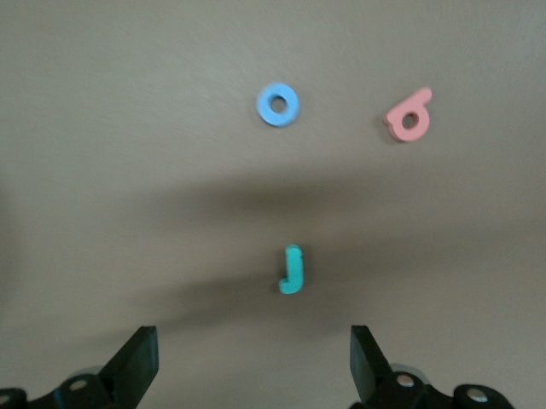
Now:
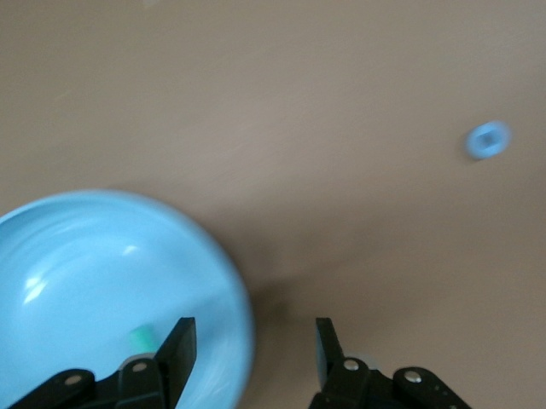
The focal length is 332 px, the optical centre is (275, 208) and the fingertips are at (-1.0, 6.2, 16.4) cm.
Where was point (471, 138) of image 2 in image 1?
[260, 96]
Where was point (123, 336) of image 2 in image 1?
out of view
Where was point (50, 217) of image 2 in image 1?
out of view
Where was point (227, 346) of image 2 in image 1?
out of view
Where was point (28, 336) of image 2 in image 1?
out of view
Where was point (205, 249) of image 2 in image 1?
out of view
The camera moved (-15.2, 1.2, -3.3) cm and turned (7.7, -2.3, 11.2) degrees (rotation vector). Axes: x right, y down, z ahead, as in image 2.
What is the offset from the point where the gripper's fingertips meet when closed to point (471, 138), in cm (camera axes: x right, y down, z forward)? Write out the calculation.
Match in image 1: (260, 96)
Lens distortion: small
With the camera's turn undone = (260, 96) rotated by (-7.7, 2.3, -11.2) degrees = (257, 147)
Shift in x = 257 - 471 = -214 px
Pixels from centre = 257 - 275 = -18 px
Depth = (focal length · move right - pixels from centre · move ahead) / shift = (332 · (-15.2) - (-18) · (-3.3)) / (-214) = (-5046.4 - 59.4) / (-214) = -5105.8 / (-214) = 23.9 cm
Right of the camera ≈ 14.3 cm
Down from the camera ≈ -5.1 cm
From the fingertips = (right, down, depth) - fingertips = (14.3, -5.1, 23.9) - (-1.0, 6.2, 16.4) = (15.3, -11.3, 7.5) cm
Is that point where the fingertips would close? no
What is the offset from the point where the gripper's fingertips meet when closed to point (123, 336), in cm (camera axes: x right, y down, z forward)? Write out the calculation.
Match in image 1: out of view, so can't triangulate
Depth by eye ≈ 22.9 cm
Right of the camera = (x - centre x) · depth / focal length = (123 - 275) · 22.9 / 332 = -10.5 cm
Down from the camera = (y - centre y) · depth / focal length = (336 - 208) · 22.9 / 332 = 8.8 cm
From the fingertips = (right, down, depth) - fingertips = (-10.5, 8.8, 22.9) - (-1.0, 6.2, 16.4) = (-9.5, 2.6, 6.5) cm
Is that point where the fingertips would close? no
